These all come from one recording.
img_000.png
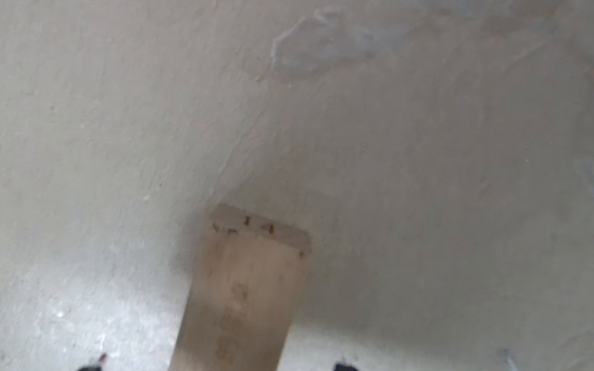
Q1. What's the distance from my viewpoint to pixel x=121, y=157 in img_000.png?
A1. 0.119 meters.

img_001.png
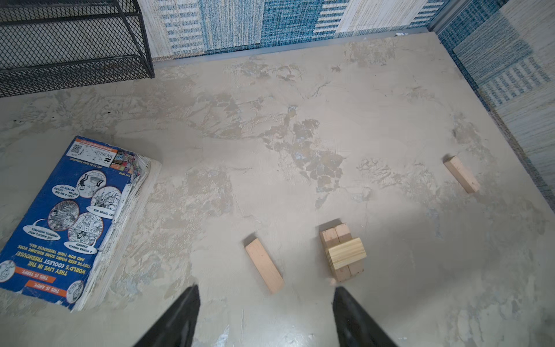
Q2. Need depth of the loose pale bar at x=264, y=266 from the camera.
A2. 0.296 meters.

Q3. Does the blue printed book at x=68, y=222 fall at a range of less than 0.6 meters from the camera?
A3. Yes.

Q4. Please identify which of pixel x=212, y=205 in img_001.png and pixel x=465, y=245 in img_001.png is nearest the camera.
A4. Pixel x=212, y=205 in img_001.png.

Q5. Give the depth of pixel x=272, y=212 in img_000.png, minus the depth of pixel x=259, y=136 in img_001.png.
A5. -0.255 meters.

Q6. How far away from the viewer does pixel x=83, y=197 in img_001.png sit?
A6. 0.273 meters.

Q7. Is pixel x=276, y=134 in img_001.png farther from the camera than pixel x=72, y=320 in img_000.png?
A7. Yes.

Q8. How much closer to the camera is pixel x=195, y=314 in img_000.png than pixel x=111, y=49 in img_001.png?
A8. 0.239 meters.

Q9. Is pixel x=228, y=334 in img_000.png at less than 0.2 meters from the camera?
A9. Yes.

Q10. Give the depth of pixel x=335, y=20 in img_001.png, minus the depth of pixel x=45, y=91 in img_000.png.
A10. 0.367 meters.

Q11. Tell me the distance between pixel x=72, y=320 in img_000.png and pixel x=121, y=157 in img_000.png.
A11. 0.046 meters.

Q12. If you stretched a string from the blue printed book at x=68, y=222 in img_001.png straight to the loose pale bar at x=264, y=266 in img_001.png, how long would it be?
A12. 0.274 meters.

